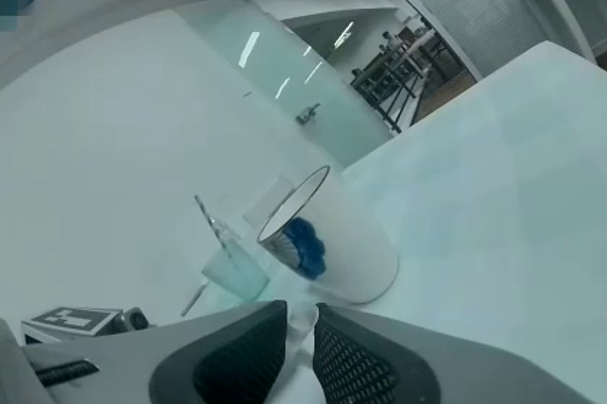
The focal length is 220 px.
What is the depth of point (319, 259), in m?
0.129
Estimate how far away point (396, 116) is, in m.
2.846
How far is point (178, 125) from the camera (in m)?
1.072
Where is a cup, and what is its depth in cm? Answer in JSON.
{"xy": [325, 235], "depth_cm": 12.7}
